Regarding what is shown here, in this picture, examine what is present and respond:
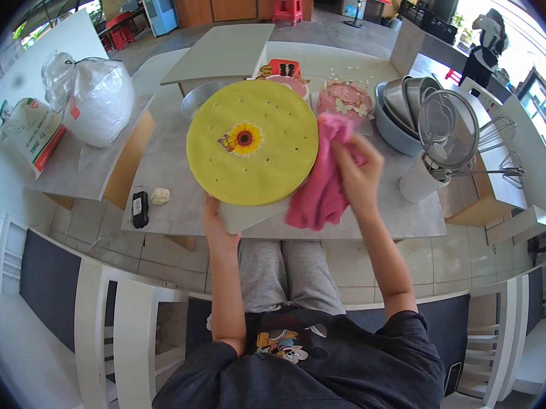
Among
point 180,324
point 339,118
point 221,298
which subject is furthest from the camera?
point 180,324

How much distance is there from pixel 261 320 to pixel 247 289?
0.098 metres

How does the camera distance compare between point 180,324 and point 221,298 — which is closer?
point 221,298

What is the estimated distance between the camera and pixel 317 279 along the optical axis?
493 mm

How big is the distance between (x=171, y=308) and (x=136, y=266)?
1.021 ft

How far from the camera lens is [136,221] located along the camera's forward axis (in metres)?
0.491

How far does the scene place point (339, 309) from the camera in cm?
47.5

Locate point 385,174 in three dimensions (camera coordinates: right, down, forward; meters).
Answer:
(0.343, -0.095, 0.573)

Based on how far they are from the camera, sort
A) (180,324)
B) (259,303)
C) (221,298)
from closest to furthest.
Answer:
(221,298)
(259,303)
(180,324)

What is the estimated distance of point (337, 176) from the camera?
27.1 centimetres

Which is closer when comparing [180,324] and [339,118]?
[339,118]

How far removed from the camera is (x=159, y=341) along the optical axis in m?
0.728

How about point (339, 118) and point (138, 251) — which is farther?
point (138, 251)

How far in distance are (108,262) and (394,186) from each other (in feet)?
4.602

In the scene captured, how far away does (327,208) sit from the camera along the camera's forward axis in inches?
11.70

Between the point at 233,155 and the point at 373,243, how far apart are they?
0.244m

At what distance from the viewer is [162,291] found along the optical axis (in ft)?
1.426

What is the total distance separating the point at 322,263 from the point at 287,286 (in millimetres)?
117

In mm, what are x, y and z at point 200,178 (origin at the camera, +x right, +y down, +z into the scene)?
(-98, -35, 269)

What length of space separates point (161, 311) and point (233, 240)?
0.756 metres

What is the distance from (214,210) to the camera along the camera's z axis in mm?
333

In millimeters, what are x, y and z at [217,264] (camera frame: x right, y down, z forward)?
(-93, 101, 332)

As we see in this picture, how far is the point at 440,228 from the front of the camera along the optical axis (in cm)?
50.5
